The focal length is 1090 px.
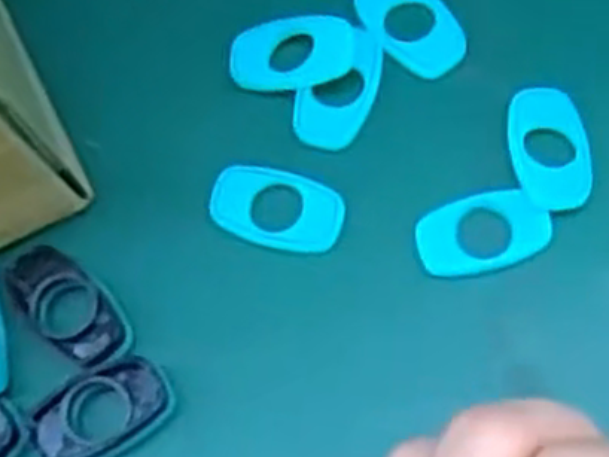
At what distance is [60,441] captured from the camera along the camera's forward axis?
10.17 inches

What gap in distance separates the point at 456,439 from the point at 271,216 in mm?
88

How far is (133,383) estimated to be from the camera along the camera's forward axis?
0.261 meters

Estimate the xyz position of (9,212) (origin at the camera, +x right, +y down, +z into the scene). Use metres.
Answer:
(-0.069, -0.004, 0.272)

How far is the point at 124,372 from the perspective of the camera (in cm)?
26.1

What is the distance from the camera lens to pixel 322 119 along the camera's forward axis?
0.280m

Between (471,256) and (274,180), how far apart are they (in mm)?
53

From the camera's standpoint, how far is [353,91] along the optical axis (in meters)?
0.281

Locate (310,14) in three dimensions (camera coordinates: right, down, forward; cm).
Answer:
(0.2, -5.6, 29.1)

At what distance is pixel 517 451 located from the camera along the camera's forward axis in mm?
203

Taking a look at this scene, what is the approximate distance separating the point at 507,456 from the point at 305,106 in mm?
114

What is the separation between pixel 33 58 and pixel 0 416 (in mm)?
95

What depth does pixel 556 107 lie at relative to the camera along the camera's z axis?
0.267 meters

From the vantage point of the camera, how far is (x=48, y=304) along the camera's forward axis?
27.4 cm

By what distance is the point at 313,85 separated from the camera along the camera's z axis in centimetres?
28.2

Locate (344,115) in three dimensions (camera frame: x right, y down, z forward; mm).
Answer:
(10, -29, 280)

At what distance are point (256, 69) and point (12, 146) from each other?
0.066 metres
